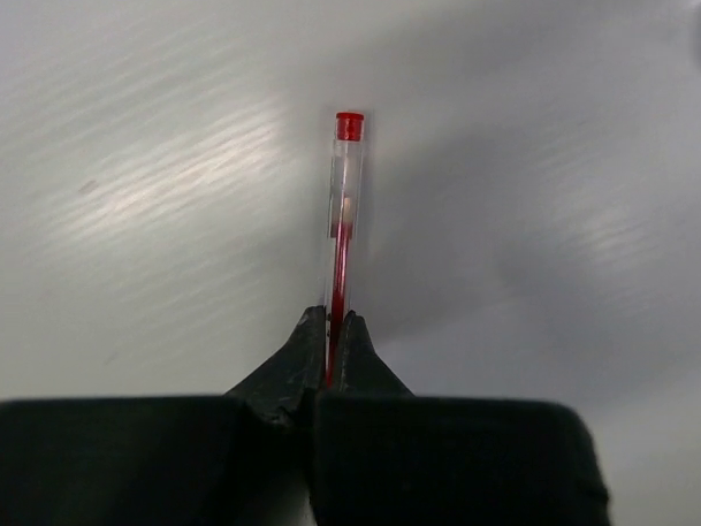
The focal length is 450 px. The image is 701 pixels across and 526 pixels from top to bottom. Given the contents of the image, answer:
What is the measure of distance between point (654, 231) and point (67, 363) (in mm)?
210

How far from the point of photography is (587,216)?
0.153m

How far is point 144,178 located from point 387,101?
0.079 m

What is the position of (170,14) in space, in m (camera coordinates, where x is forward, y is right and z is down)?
(0.130, -0.051, -0.071)

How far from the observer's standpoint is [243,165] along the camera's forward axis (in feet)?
0.467

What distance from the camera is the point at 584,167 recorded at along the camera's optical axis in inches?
5.84

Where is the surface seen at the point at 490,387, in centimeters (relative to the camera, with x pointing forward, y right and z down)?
(16.8, 5.3, 4.7)

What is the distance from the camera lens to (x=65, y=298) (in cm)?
15.1

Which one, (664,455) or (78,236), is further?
(664,455)

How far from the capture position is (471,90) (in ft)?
0.459

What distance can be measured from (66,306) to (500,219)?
0.149m

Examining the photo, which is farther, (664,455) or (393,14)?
(664,455)

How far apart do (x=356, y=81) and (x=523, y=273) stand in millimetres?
85

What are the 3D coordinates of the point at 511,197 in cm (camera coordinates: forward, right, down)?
(14.9, 5.3, -2.2)

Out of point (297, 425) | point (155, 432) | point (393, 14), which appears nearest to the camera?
point (155, 432)

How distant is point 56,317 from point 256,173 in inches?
3.32

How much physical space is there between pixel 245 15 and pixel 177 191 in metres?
0.056

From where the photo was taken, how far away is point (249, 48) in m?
0.134

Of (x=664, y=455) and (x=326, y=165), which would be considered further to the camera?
(x=664, y=455)

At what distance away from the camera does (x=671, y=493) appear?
0.187m

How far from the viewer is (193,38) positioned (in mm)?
132

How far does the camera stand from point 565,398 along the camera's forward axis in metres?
0.171

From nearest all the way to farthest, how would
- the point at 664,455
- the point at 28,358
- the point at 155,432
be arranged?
the point at 155,432
the point at 28,358
the point at 664,455
